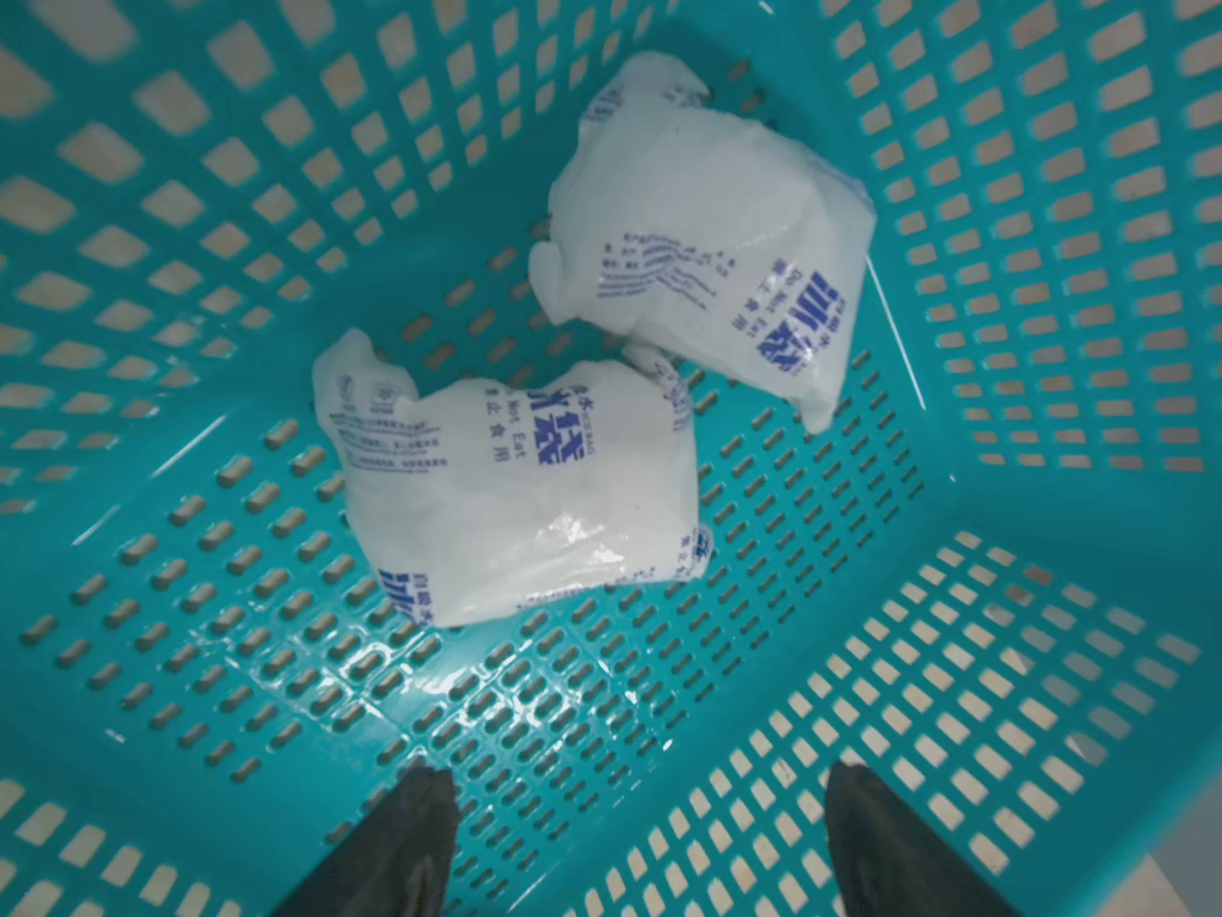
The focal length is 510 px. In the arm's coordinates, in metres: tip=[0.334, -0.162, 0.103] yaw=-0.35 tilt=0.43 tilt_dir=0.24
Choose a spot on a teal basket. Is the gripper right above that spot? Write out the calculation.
Teal basket: pixel (390, 677)
Spot straight below the gripper: (529, 580)
Offset right in the picture ≈ -0.046 m
Offset up in the picture ≈ -0.025 m
Picture right, in the arm's axes = (cos(yaw), sin(yaw)) = (cos(-0.35), sin(-0.35)) = (0.939, -0.343)
Picture up, in the arm's axes = (-sin(yaw), cos(yaw)) = (0.343, 0.939)
Move = offset right × picture right + offset up × picture up = -0.046 × (0.939, -0.343) + (-0.025) × (0.343, 0.939) = (-0.052, -0.008) m
Target = tip + move = (0.334, -0.162) + (-0.052, -0.008) = (0.282, -0.170) m
Length of the move = √((-0.052)² + (-0.008)²) = 0.053 m
Lined up (within 0.02 m)? 0.053 ≥ 0.02, so no
